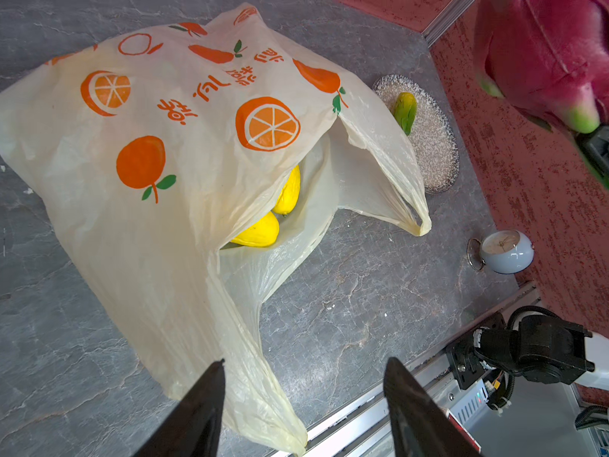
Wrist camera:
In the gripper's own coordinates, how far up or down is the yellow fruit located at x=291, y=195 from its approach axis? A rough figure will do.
Down: 3 centimeters
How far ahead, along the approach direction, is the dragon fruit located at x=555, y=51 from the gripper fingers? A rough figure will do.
13 centimeters
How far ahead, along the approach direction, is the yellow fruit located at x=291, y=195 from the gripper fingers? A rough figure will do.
26 centimeters
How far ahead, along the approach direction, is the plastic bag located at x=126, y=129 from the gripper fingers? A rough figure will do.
15 centimeters
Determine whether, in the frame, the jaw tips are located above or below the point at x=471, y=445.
Above
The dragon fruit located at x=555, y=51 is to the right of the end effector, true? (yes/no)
Yes
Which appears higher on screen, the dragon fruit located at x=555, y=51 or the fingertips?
The dragon fruit located at x=555, y=51
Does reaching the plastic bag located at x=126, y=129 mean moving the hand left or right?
Left
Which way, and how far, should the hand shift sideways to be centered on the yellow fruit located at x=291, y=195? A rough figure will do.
Left: 2 centimeters
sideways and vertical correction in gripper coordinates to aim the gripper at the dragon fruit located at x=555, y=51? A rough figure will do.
Right: 16 centimeters and up: 11 centimeters
